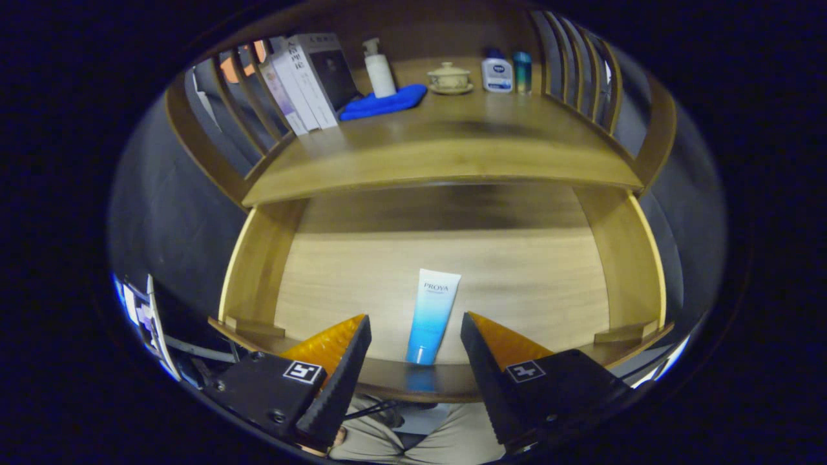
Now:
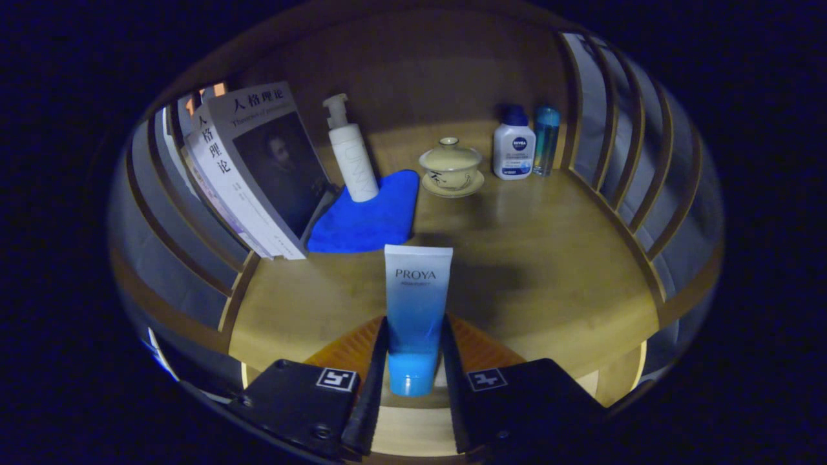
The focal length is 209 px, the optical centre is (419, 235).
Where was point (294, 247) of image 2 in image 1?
[332, 115]
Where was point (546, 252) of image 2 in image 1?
[512, 115]
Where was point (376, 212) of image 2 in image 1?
[395, 96]
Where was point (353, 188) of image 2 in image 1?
[378, 90]
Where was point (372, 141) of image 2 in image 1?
[394, 66]
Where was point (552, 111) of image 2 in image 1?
[524, 53]
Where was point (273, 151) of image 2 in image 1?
[328, 65]
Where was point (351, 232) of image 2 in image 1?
[376, 106]
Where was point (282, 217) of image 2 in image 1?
[328, 97]
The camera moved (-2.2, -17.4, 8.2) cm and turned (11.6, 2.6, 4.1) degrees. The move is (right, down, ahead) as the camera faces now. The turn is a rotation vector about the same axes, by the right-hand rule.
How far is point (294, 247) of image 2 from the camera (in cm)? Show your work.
Same point in image 1: (332, 115)
Lens distortion: too large to triangulate
Depth by eye: about 22.2 cm
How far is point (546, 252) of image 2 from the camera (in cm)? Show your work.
Same point in image 1: (512, 115)
Lens distortion: too large to triangulate
Depth by eye: about 18.3 cm
